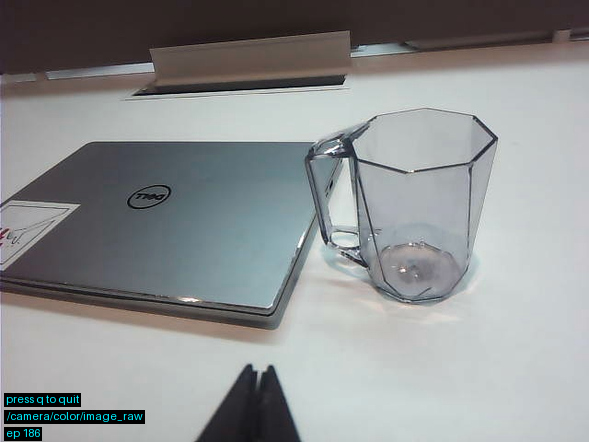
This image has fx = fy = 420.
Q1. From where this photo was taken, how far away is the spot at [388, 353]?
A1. The spot at [388, 353] has a depth from the camera of 0.245 metres.

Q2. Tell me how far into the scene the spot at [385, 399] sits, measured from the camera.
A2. The distance between the lens and the spot at [385, 399] is 0.222 metres.

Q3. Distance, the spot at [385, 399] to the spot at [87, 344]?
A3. The direct distance between the spot at [385, 399] and the spot at [87, 344] works out to 0.197 metres.

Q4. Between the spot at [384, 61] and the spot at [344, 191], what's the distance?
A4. Taking depth into account, the spot at [384, 61] and the spot at [344, 191] are 0.395 metres apart.

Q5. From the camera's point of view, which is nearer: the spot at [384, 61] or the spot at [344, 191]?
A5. When the spot at [384, 61] and the spot at [344, 191] are compared by distance to the camera, the closer is the spot at [344, 191].

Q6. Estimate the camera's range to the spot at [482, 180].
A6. The distance between the lens and the spot at [482, 180] is 0.226 metres.

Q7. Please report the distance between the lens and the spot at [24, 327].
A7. The spot at [24, 327] appears at a camera distance of 0.304 metres.

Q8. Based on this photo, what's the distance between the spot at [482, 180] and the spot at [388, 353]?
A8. A straight line from the spot at [482, 180] to the spot at [388, 353] would be 0.111 metres long.

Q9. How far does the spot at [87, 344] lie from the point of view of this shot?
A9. Seen from the camera, the spot at [87, 344] lies at a depth of 0.282 metres.

